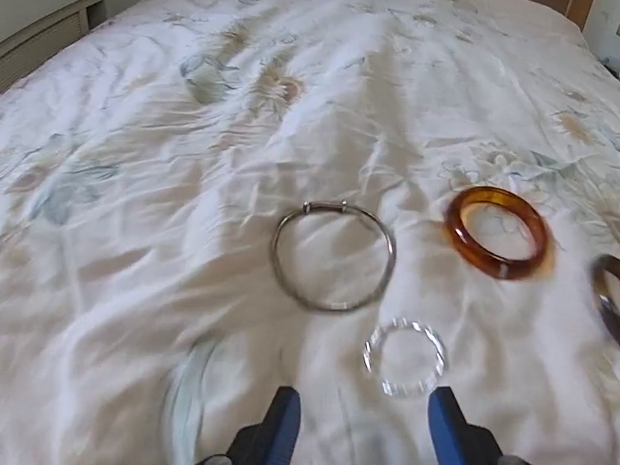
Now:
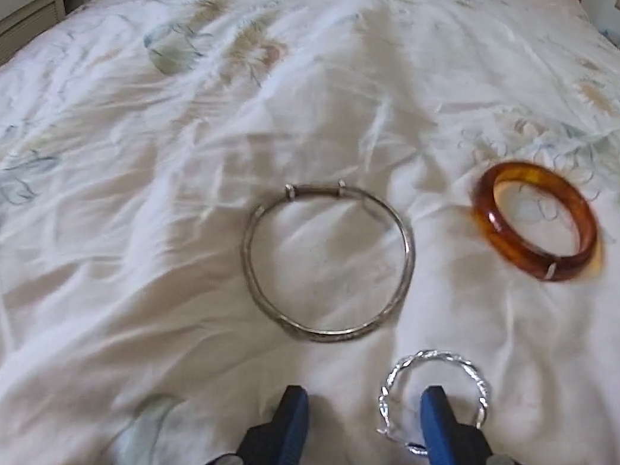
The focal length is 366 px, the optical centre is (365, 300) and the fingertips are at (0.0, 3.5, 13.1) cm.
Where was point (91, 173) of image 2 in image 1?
[148, 183]
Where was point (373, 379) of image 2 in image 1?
[361, 340]
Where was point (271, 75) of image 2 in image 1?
[290, 110]
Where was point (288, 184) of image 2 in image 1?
[305, 201]
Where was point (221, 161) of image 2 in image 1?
[256, 182]
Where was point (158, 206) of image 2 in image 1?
[211, 212]
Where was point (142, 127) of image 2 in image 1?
[188, 149]
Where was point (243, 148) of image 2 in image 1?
[272, 173]
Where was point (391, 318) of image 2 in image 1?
[376, 299]
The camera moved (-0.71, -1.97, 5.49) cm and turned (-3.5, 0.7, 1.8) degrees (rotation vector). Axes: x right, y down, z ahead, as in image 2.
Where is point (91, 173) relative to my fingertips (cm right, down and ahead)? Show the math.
In image 1: (148, 183)
Lens distortion: too large to triangulate
Depth by eye ≈ 14.4 cm
Right of the camera ≈ -14.5 cm
Down from the camera ≈ -6.7 cm
From the fingertips = (right, down, depth) - fingertips = (-14.5, -6.7, 14.4) - (0.0, 3.5, 13.1) = (-14.5, -10.2, 1.3) cm
Between the fingers? no
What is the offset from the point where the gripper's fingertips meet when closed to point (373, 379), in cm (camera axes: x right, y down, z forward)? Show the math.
In image 1: (361, 340)
Lens distortion: small
With the camera's turn undone = (361, 340) rotated by (3.5, -0.7, -1.8) degrees = (357, 318)
Shift in y = 318 - 379 = -61 px
Pixels from centre = 318 - 300 = 18 px
Depth = (focal length · move down - pixels from centre · move ahead) / shift = (366 · (-1.97) - 18 · 5.49) / (-61) = (-721.02 - 98.82) / (-61) = -819.84 / (-61) = 13.4 cm
Right of the camera = (x - centre x) · depth / focal length = (373 - 365) · 13.4 / 366 = 0.3 cm
Down from the camera = (y - centre y) · depth / focal length = (379 - 300) · 13.4 / 366 = 2.9 cm
From the fingertips = (right, down, depth) - fingertips = (0.3, 2.9, 13.4) - (0.0, 3.5, 13.1) = (0.3, -0.6, 0.3) cm
Between the fingers? yes
